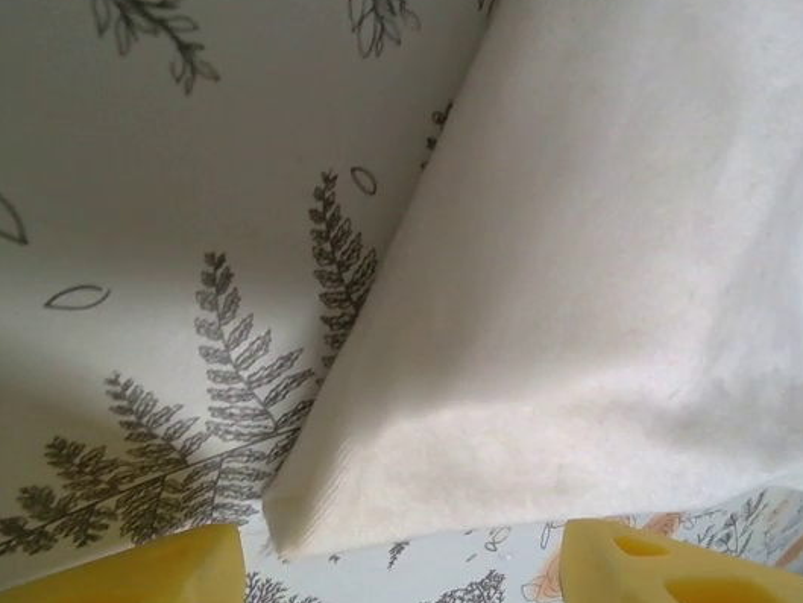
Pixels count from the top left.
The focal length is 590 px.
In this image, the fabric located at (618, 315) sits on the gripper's right.
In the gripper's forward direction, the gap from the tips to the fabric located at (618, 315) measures 2.7 cm.
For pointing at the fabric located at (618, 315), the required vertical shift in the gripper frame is up.
